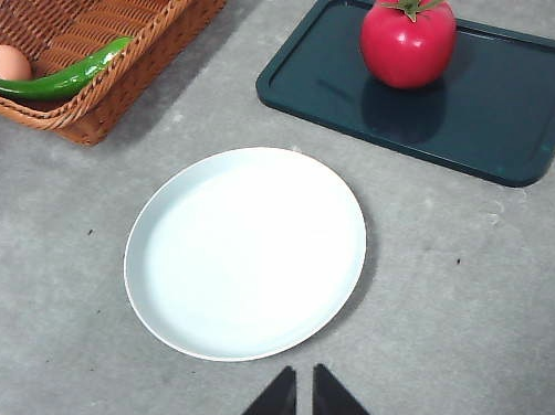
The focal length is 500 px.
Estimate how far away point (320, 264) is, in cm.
37.5
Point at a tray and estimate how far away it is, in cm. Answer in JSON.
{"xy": [490, 121], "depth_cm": 42.1}
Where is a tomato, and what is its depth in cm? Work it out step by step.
Pixel: (407, 38)
Edge pixels: (360, 44), (453, 44)
Apparent span = 453 - 360 = 93 px
Actual span ≈ 7.5 cm
Distance from the camera = focal length · actual span / apparent span = 500 · 7.5 / 93 = 40.3 cm
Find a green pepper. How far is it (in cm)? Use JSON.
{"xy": [65, 83], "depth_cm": 46.6}
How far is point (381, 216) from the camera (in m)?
0.395
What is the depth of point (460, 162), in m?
0.400
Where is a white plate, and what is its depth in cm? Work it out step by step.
Pixel: (244, 258)
Edge pixels: (134, 309), (355, 199)
Apparent span = √((355 - 134)² + (309 - 199)²) = 247 px
Actual span ≈ 18.6 cm
Distance from the camera = focal length · actual span / apparent span = 500 · 18.6 / 247 = 37.7 cm
